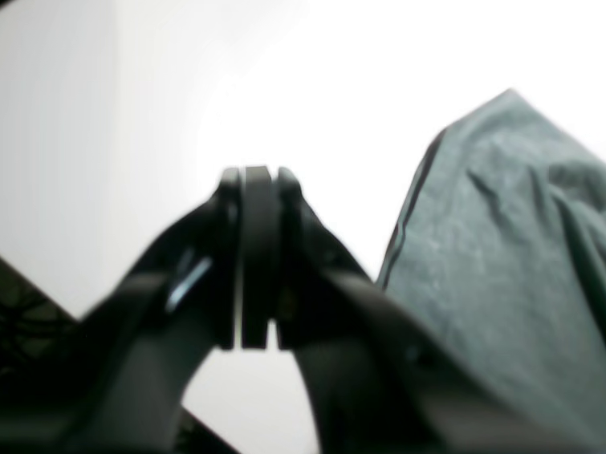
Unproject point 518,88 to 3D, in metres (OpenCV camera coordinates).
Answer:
(0.208, -0.135, 0.450)

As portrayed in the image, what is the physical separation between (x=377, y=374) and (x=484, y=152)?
382 millimetres

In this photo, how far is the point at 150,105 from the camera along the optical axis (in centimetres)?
27.6

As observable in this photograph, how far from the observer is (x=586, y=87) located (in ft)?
1.648

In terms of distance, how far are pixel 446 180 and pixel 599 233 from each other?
17.4 cm

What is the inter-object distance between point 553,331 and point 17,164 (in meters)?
0.422

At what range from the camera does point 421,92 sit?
38.9 cm

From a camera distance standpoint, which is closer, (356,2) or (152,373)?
(152,373)

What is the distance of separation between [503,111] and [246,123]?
26.2 centimetres

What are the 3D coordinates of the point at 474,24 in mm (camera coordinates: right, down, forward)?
(164, -196, 441)

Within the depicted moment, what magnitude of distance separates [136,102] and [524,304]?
13.54 inches

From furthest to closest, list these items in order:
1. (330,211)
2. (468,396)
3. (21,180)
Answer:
(330,211)
(21,180)
(468,396)

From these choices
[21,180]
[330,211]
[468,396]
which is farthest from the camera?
[330,211]

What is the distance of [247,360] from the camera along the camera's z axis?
0.274m

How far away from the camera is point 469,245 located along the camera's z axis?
37.5cm

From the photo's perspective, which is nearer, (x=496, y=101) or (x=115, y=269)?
(x=115, y=269)

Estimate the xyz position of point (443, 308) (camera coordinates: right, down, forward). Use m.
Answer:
(0.105, 0.062, 0.347)

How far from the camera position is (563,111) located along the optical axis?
1.557 feet

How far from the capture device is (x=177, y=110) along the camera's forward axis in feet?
0.933

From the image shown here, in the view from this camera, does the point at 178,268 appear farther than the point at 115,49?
No

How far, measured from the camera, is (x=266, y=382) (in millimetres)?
277

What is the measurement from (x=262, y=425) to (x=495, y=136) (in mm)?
323

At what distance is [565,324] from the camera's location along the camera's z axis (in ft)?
1.317
